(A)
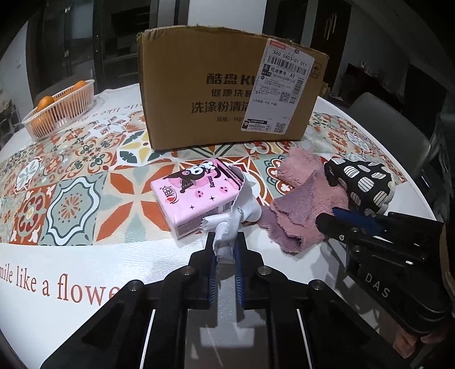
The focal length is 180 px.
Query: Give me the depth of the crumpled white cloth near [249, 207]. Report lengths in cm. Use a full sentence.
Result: The image puts the crumpled white cloth near [249, 207] at a depth of 13.5cm.
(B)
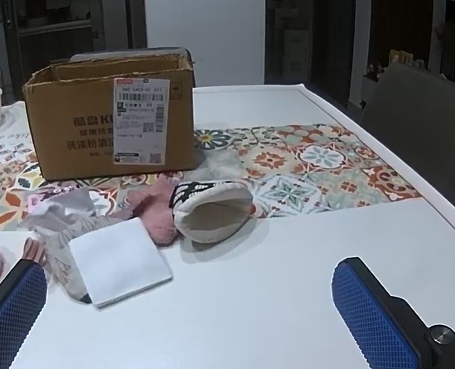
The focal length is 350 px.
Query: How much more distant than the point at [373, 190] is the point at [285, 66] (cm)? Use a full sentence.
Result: The camera's distance to the point at [285, 66] is greater than its distance to the point at [373, 190] by 316.5cm.
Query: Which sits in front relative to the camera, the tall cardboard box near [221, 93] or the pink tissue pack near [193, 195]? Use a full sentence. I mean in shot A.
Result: Of the two, the tall cardboard box near [221, 93] and the pink tissue pack near [193, 195], the one nearest the camera is the pink tissue pack.
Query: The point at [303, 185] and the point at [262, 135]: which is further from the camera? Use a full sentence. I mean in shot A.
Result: From the camera's viewpoint, the farther of the point at [303, 185] and the point at [262, 135] is the point at [262, 135].
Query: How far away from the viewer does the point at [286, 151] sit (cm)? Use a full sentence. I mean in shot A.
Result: The distance between the lens and the point at [286, 151] is 23.5cm.
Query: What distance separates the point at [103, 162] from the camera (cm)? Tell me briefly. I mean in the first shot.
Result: The camera is separated from the point at [103, 162] by 18.8cm.
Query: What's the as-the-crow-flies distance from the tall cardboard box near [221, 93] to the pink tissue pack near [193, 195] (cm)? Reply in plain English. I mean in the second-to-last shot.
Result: Straight-line distance, the tall cardboard box near [221, 93] to the pink tissue pack near [193, 195]: 11.8cm.
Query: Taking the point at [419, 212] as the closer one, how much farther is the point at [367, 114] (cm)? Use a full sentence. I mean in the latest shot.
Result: From the viewpoint, the point at [367, 114] is farther than the point at [419, 212] by approximately 30.4cm.
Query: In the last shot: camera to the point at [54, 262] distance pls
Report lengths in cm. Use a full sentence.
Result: Along the camera's viewing axis, the point at [54, 262] is 29.9cm out.
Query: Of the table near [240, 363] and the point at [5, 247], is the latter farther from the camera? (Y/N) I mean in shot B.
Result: Y
